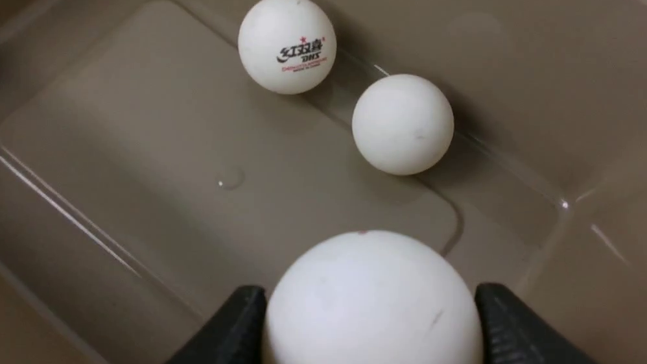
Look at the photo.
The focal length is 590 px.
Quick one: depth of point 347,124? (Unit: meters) about 0.249 m
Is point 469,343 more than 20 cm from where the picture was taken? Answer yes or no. no
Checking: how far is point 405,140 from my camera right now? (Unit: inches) about 8.4 in
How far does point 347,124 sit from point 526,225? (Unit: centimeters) about 8.5 cm
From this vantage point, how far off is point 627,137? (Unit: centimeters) about 20.6 cm
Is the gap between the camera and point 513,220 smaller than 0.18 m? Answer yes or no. no
